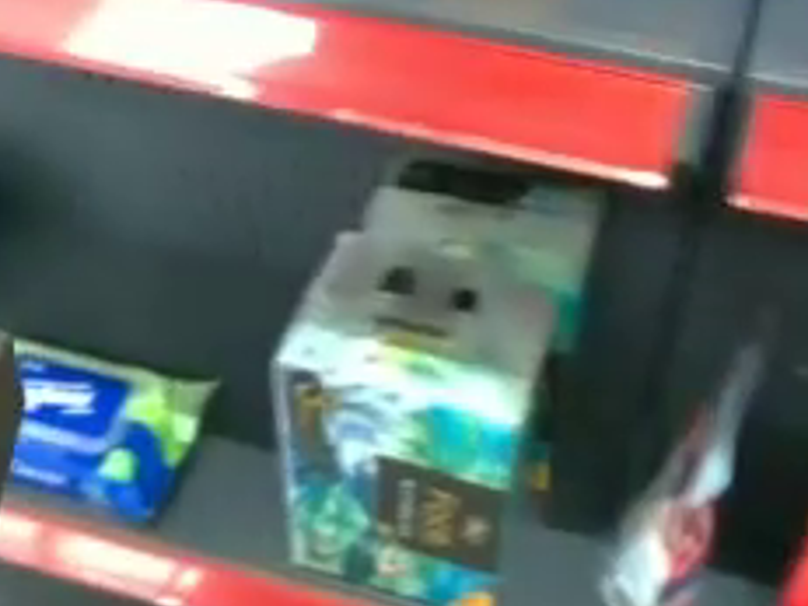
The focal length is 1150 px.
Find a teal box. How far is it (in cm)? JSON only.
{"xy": [414, 348], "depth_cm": 60.8}
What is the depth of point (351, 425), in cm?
62.3
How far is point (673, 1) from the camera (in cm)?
45.1
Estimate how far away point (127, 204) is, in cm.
93.6
